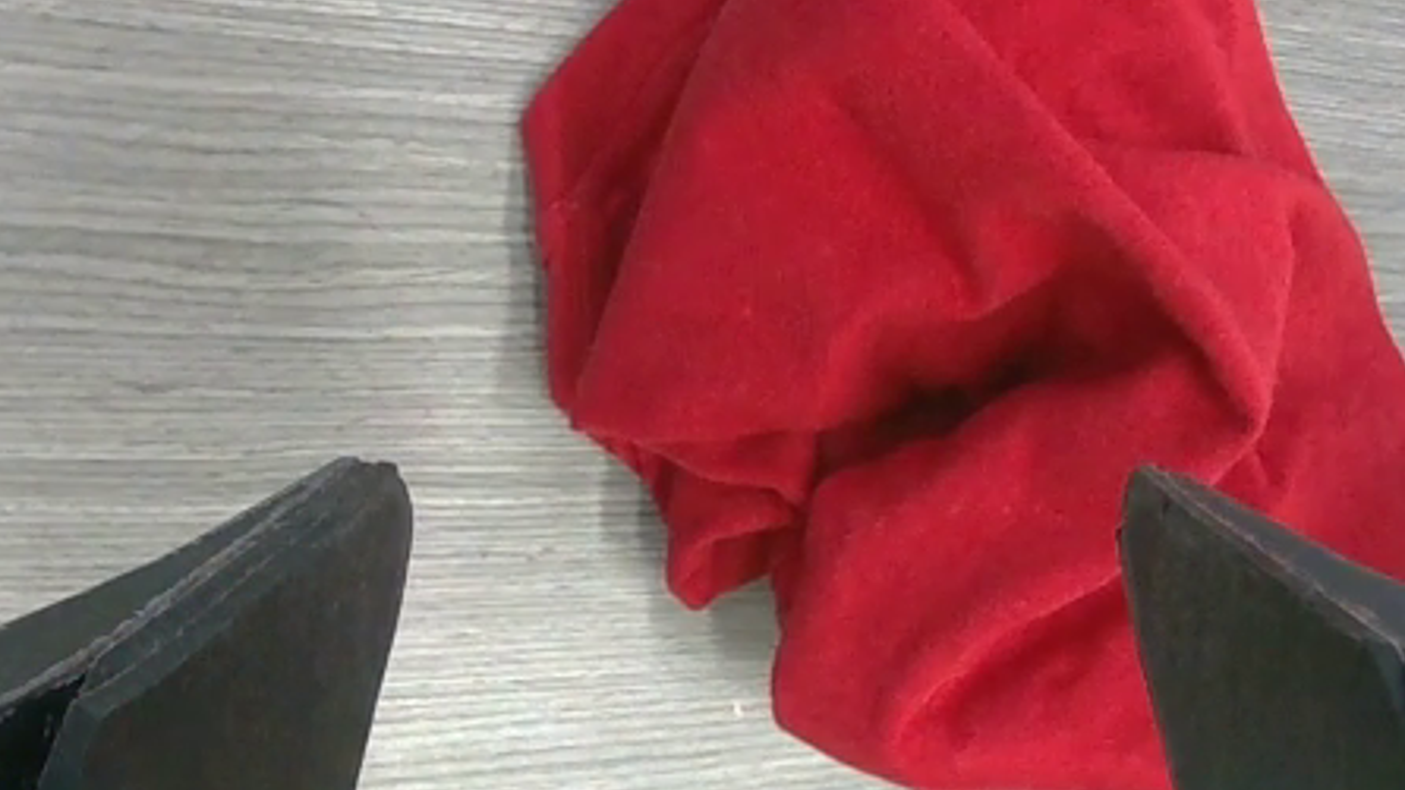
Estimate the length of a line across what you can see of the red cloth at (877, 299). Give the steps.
True span ≈ 18.3 cm
Opposite edges: (553, 389), (1318, 179)
Span in the image = √((1318 − 553)² + (389 − 179)²) = 793 px
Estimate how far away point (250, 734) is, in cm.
10.6
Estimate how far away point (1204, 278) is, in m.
0.23
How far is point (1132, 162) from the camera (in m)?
0.26
